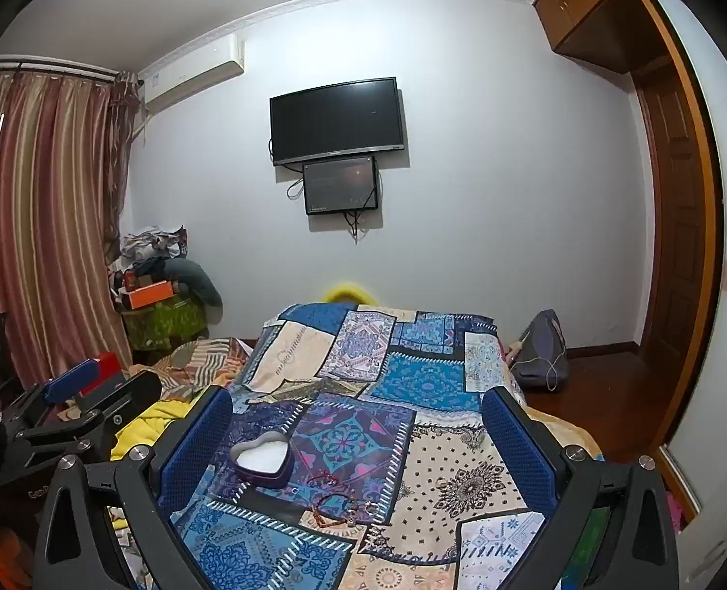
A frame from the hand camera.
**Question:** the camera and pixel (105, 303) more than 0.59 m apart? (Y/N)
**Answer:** Y

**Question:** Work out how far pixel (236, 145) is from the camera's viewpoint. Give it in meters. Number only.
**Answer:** 1.55

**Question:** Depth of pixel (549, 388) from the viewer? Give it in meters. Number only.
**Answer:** 1.26

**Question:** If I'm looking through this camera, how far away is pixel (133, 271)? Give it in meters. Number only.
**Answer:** 1.40

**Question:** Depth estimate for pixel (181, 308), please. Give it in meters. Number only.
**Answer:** 1.58

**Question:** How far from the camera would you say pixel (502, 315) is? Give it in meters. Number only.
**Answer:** 1.60

